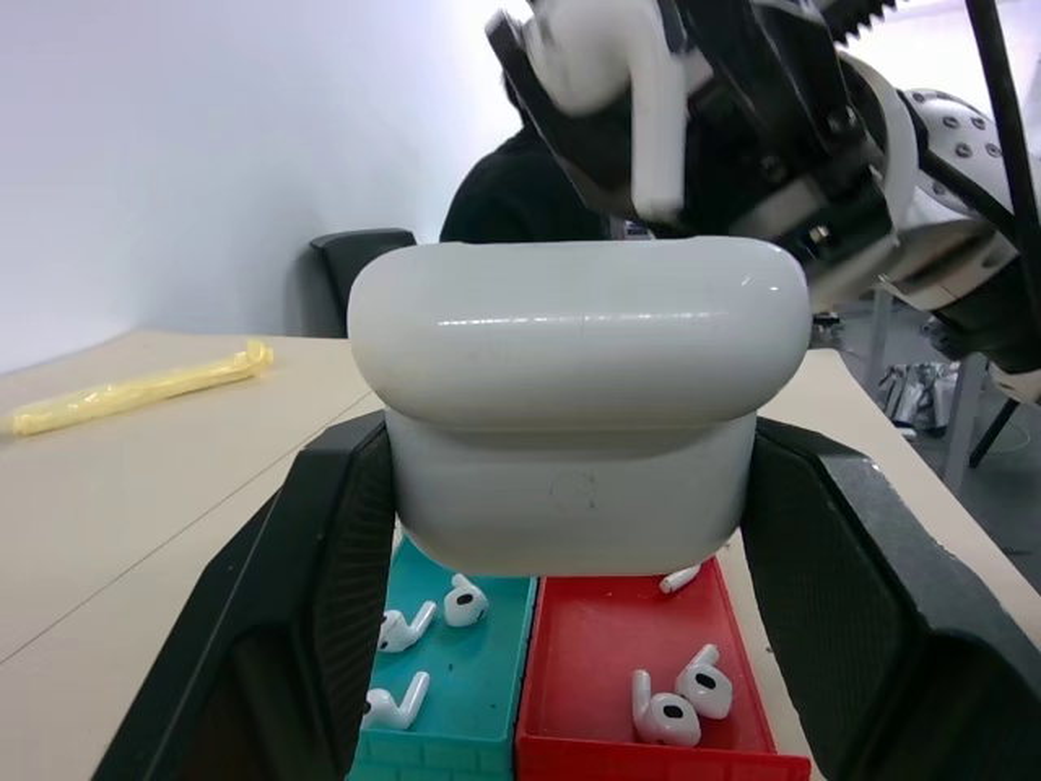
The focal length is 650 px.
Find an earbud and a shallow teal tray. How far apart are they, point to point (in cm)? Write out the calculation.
Earbud: at (662, 716), depth ≈ 20.5 cm
Shallow teal tray: at (461, 741), depth ≈ 18.8 cm
Offset across the image ≈ 6.3 cm
Depth offset = 20.5 − 18.8 = 1.7 cm
Total distance = √(offset across the image² + depth offset²) = √(6.3² + 1.7²) = 6.5 cm
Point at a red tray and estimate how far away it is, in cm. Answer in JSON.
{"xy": [602, 627], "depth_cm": 26.7}
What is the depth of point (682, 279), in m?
0.074
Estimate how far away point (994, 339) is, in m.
0.248
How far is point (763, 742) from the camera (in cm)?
20.9
